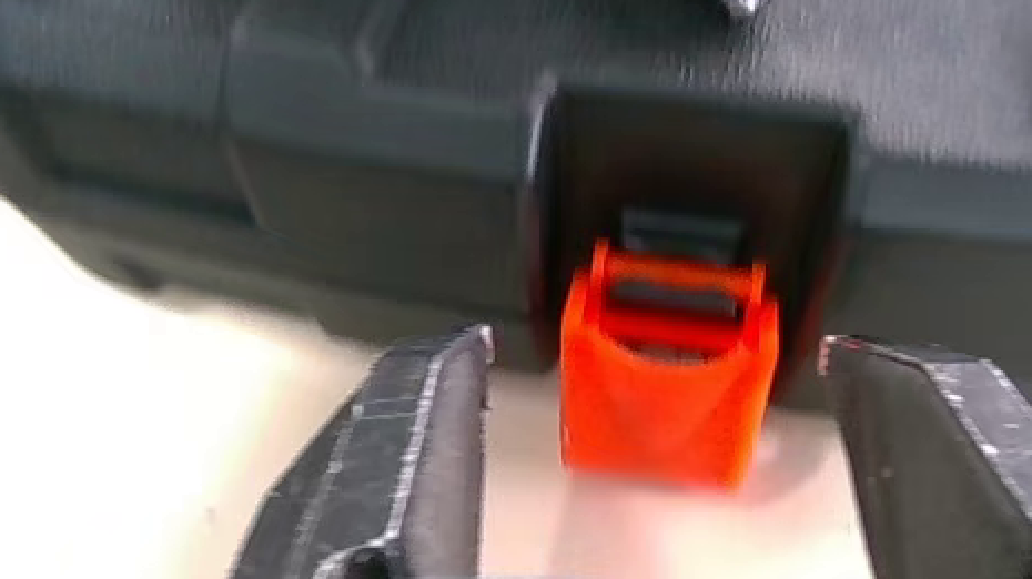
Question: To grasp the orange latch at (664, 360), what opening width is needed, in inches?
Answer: I'd put it at 1.1 in.

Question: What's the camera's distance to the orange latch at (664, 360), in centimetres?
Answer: The orange latch at (664, 360) sits about 12.0 cm away.

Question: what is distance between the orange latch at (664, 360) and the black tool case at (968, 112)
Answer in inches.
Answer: Just about 1.9 in.

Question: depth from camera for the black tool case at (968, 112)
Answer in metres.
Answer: The black tool case at (968, 112) sits about 0.103 m away.

